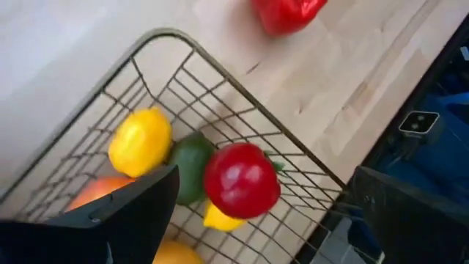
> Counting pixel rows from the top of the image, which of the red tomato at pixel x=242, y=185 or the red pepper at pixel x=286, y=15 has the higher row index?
The red tomato
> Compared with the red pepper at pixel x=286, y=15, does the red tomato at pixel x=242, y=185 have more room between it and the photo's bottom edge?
No
